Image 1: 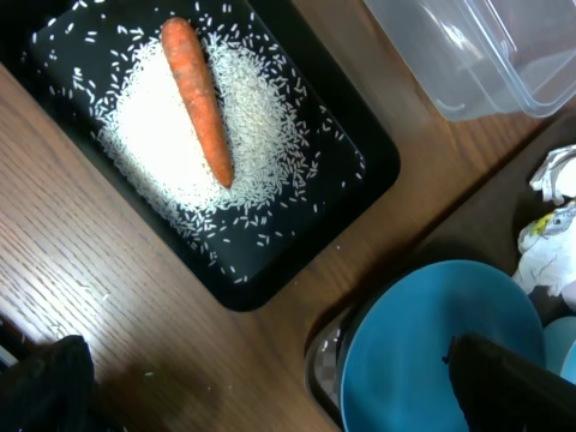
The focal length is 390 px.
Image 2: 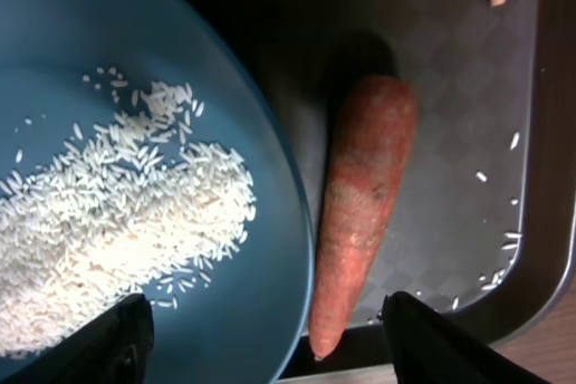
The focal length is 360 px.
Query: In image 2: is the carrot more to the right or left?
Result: Right.
